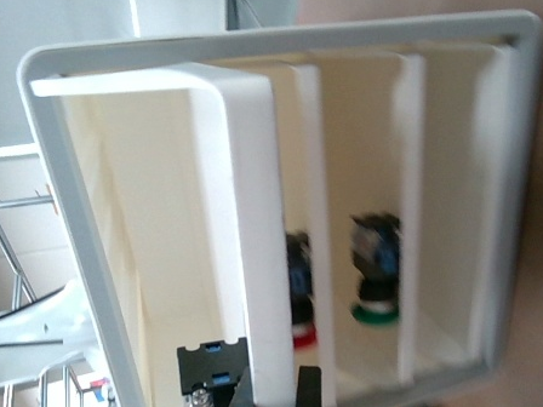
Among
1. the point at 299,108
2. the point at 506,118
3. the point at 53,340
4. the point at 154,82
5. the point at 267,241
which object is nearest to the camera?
the point at 267,241

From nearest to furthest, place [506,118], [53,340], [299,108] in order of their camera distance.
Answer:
[299,108], [506,118], [53,340]

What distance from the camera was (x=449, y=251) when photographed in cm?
36.5

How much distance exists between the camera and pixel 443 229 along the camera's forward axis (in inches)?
14.10

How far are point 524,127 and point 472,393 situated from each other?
25.4cm

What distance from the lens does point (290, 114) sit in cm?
28.4

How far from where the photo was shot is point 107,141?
30.0cm

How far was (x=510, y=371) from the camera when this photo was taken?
0.359 m

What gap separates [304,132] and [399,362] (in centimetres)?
19.9

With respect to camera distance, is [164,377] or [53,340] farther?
[53,340]

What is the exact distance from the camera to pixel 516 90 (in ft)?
0.961

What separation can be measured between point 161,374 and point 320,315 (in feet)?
0.393

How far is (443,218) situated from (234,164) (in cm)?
28.1

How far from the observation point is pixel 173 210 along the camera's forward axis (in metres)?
0.327

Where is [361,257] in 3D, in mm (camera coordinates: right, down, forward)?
(65, 39, 332)

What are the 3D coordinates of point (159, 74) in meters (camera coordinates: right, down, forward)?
(-0.033, -0.038, 0.145)

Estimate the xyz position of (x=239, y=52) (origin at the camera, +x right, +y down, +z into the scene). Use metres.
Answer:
(-0.015, -0.073, 0.234)

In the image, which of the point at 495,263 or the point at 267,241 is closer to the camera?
the point at 267,241

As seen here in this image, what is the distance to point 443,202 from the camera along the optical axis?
35.0 cm

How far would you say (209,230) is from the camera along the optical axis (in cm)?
33.4

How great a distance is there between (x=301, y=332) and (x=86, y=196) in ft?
0.547

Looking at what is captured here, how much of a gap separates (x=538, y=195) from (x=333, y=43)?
18.2cm

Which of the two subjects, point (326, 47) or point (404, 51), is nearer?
point (326, 47)
